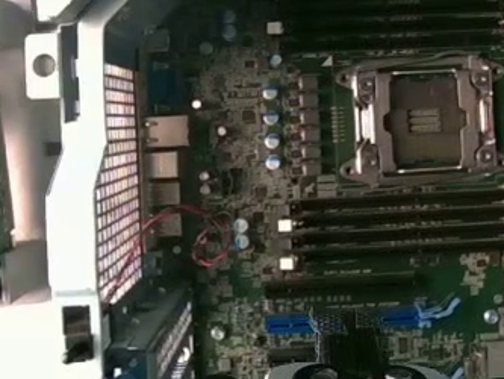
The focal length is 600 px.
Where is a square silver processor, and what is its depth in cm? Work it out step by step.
Location: (423, 111)
Opposite edges: (355, 125), (493, 114)
Apparent size = sqrt((493 - 355)^2 + (125 - 114)^2) = 138 px
Real size ≈ 8.3 cm
Depth = focal length * real size / apparent size = 600 * 8.3 / 138 = 36.1 cm
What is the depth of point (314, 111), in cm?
35.6
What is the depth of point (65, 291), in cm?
20.7
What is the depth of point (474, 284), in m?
0.361
